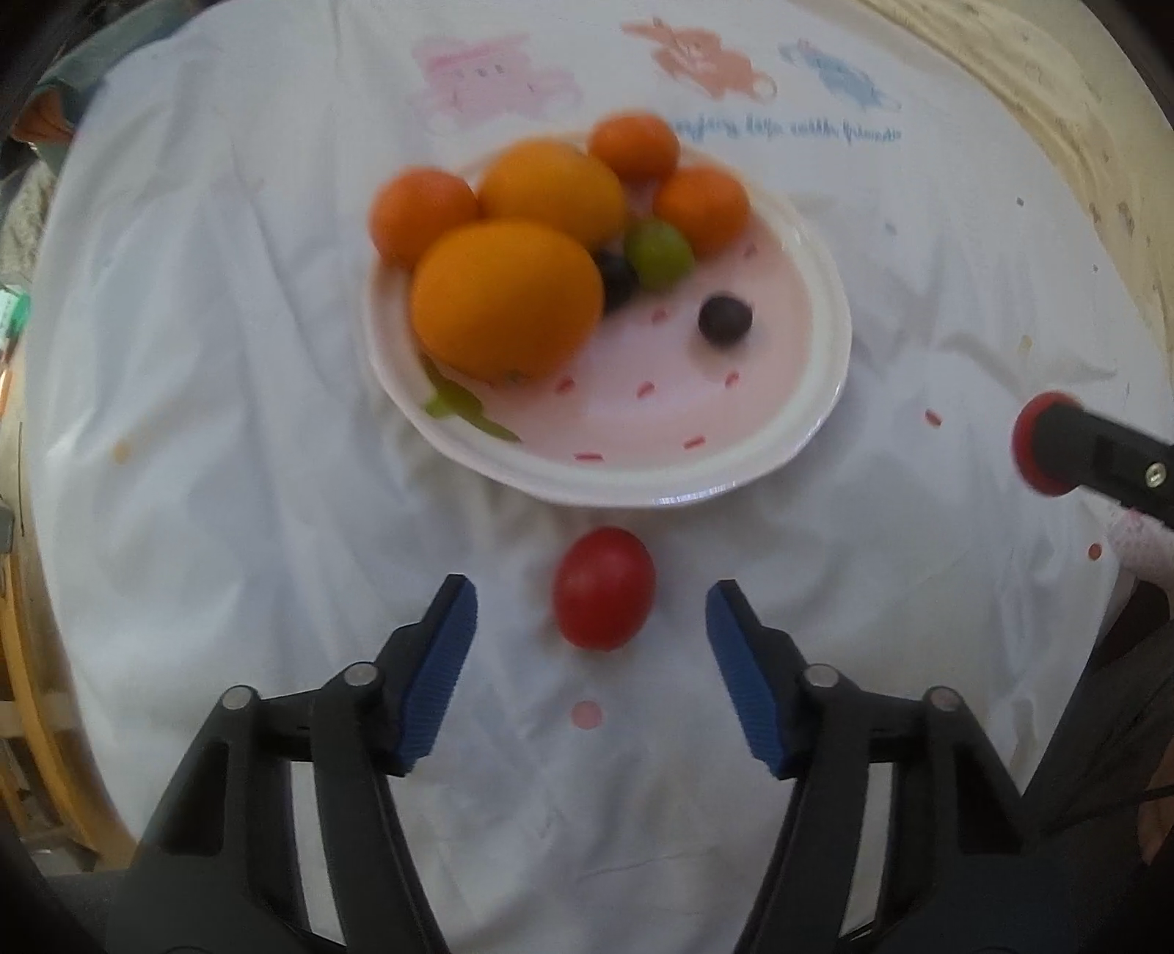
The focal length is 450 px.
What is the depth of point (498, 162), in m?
0.15
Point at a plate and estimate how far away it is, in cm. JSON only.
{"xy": [654, 415], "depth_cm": 16.9}
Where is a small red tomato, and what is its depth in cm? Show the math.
Position in the image: (605, 581)
Opposite edges: (598, 650), (609, 527)
Size in the image = sqrt((609 - 598)**2 + (650 - 527)**2) = 123 px
Real size ~ 3.9 cm
Distance = focal length * real size / size in the image = 450 * 3.9 / 123 = 14.3 cm
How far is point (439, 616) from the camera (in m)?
0.09
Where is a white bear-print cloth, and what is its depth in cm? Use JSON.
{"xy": [242, 514], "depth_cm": 12.9}
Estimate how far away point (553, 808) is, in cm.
12.1
